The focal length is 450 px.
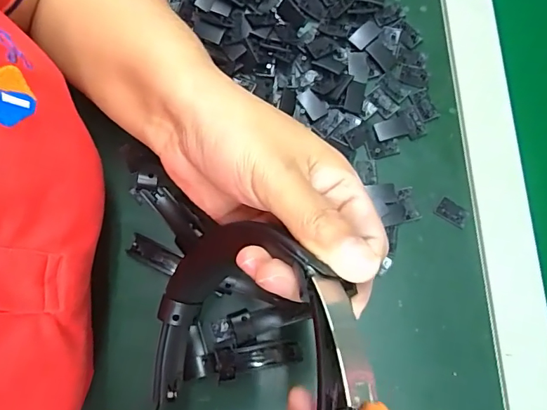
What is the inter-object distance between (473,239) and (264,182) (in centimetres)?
22.5

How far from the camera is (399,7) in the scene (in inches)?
15.05

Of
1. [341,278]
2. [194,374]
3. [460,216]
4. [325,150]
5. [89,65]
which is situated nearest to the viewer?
[341,278]

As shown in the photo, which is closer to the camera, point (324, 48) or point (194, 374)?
point (194, 374)

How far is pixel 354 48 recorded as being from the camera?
1.208 feet

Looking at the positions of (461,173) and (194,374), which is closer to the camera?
(194,374)

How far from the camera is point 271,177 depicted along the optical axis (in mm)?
187

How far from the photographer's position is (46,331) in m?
0.21

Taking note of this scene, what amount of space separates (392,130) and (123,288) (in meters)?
0.24

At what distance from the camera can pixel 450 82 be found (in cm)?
37.1

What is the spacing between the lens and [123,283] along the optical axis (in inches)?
13.30

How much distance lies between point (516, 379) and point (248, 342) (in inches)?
7.55

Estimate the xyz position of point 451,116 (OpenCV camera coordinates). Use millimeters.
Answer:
(143, -71, 368)

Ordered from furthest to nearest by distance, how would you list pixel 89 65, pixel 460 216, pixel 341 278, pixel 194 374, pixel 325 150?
pixel 460 216
pixel 194 374
pixel 89 65
pixel 325 150
pixel 341 278

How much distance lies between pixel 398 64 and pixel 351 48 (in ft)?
0.14

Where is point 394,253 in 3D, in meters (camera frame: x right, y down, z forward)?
(0.091, 0.037, 0.344)

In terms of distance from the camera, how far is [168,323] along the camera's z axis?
0.26 meters

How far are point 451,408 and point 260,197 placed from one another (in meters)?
0.24

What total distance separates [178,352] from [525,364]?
0.25 m

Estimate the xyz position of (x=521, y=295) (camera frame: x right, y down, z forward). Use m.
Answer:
(0.183, 0.067, 0.340)

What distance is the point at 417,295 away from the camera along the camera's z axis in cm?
34.0

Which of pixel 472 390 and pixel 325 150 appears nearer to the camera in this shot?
pixel 325 150

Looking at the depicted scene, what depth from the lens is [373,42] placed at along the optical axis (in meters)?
0.37
